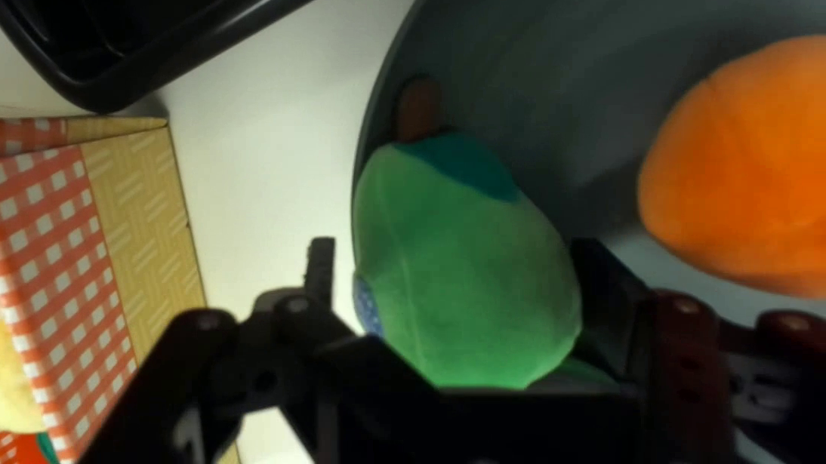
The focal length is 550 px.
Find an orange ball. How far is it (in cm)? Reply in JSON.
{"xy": [750, 169], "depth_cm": 10.7}
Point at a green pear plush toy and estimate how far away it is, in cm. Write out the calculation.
Position in the image: (464, 261)
Edges: (366, 163), (540, 378)
Size in the image = √((540 − 366)² + (378 − 163)²) = 277 px
Physical size ≈ 7.1 cm
Depth = focal length × physical size / size in the image = 550 × 7.1 / 277 = 14.1 cm
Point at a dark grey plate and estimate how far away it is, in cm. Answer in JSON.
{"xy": [538, 19], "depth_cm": 13.8}
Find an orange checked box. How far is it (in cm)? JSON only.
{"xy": [48, 282], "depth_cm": 17.9}
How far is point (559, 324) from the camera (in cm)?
13.9
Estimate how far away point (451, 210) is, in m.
0.140
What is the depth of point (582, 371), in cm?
17.4
